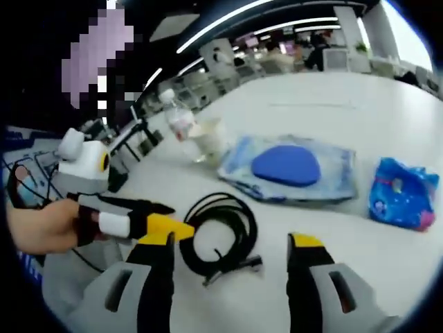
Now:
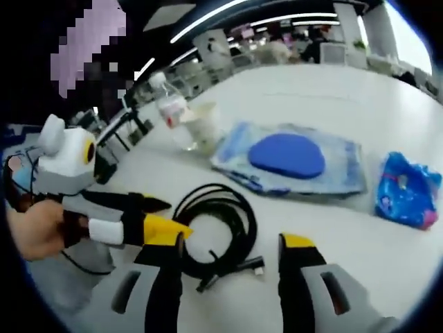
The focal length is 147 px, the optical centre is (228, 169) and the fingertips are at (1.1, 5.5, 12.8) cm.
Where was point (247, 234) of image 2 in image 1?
[248, 236]
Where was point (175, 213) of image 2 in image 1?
[185, 218]
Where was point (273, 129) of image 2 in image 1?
[274, 141]
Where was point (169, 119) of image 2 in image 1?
[179, 133]
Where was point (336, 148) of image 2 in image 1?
[332, 157]
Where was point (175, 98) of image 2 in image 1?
[183, 114]
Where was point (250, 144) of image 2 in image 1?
[253, 156]
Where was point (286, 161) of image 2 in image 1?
[285, 171]
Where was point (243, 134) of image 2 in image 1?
[247, 147]
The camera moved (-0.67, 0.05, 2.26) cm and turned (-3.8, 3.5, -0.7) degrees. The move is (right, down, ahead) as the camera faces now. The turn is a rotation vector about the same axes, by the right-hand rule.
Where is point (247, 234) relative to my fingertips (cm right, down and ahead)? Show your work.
Match in image 1: (248, 236)
Lens distortion: too large to triangulate
Estimated depth ≈ 13.3 cm
Right of the camera ≈ 1.8 cm
Down from the camera ≈ 6.4 cm
From the fingertips = (right, down, depth) - fingertips = (1.8, 6.4, 13.3) - (1.1, 5.5, 12.8) = (0.7, 0.9, 0.5) cm
Between the fingers? maybe
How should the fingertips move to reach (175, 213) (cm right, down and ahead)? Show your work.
Match in image 1: (185, 218)
Lens distortion: small
Without the rotation = (185, 218) rotated by (3.8, -3.5, 0.7) degrees = (175, 208)
Disparity in y = 208 - 213 = -5 px, too small to triangulate
Estimated depth ≈ 18.5 cm
Right of the camera ≈ -7.3 cm
Down from the camera ≈ 6.0 cm
From the fingertips = (right, down, depth) - fingertips = (-7.3, 6.0, 18.5) - (1.1, 5.5, 12.8) = (-8.4, 0.5, 5.7) cm
Between the fingers? no
